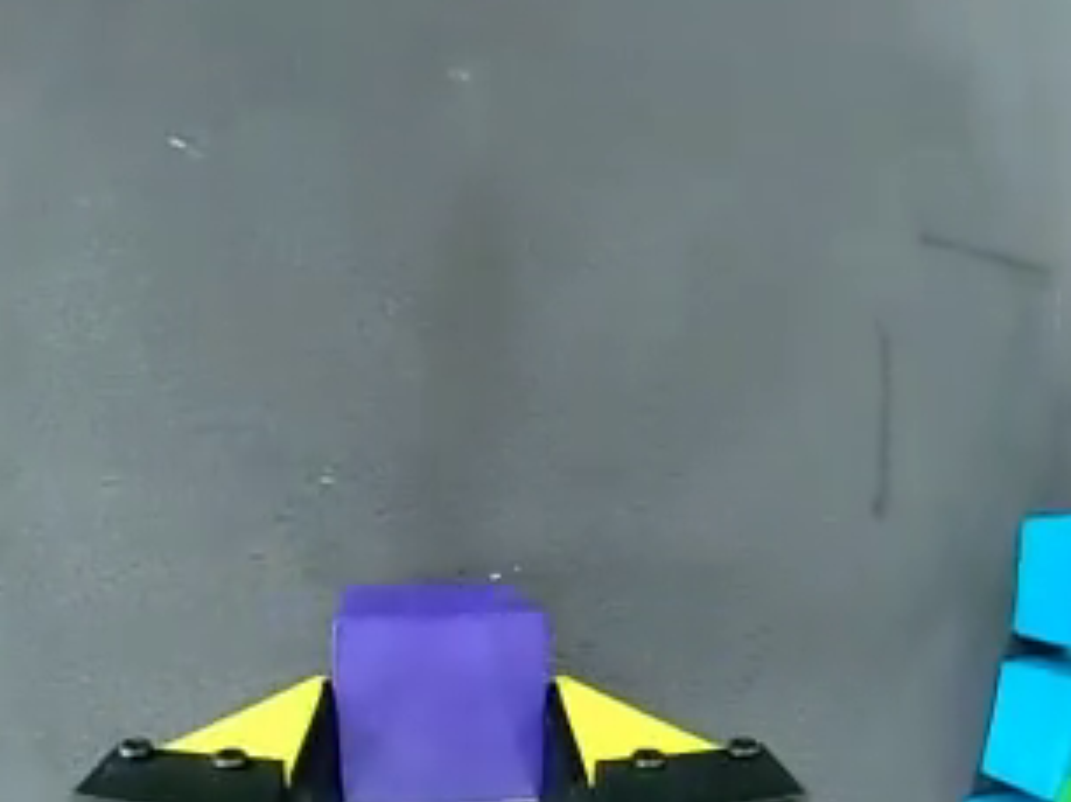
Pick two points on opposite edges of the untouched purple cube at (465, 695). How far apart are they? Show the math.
Real size ≈ 3.0 cm
Edges: (337, 695), (544, 695)
Apparent size = 544 - 337 = 207 px
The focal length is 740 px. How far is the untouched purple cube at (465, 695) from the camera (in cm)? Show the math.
Depth = focal length · real size / apparent size = 740 · 3.0 / 207 = 10.7 cm
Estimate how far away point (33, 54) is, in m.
0.148
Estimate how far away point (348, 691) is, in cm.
10.1
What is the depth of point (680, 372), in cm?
14.5
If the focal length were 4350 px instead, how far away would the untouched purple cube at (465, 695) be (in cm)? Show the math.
Depth = focal length · real size / apparent size = 4350 · 3.0 / 207 = 63.0 cm
